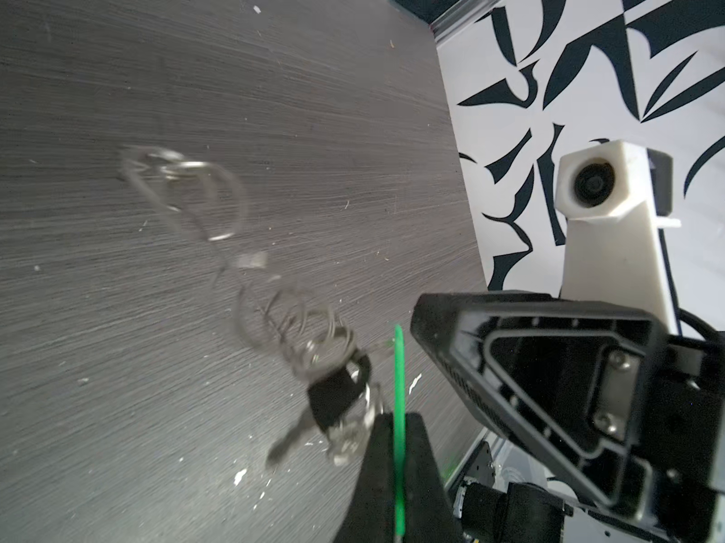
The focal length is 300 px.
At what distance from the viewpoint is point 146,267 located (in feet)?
0.801

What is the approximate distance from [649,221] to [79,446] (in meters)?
0.334

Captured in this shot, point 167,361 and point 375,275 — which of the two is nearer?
point 167,361

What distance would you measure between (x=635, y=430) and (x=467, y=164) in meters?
0.639

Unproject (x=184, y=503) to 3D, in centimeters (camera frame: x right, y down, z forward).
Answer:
(-12.9, 15.9, 24.5)

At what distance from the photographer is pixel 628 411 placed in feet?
0.333

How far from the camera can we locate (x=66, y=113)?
8.84 inches

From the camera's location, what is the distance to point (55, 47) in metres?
0.224

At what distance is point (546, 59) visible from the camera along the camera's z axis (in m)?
0.511

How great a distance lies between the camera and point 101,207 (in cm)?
23.2

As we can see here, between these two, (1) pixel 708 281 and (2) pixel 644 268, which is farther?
(1) pixel 708 281

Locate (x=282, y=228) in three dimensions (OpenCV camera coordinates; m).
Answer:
(-0.079, -0.043, 0.321)

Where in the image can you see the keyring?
[297, 329]

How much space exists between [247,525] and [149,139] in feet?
0.991

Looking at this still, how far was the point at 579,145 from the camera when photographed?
500mm

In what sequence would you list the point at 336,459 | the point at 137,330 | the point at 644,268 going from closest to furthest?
the point at 644,268, the point at 137,330, the point at 336,459

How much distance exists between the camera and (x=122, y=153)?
0.793 ft

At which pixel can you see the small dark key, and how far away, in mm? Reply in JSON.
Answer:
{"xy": [332, 404], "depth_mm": 337}

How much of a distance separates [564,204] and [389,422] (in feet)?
0.443
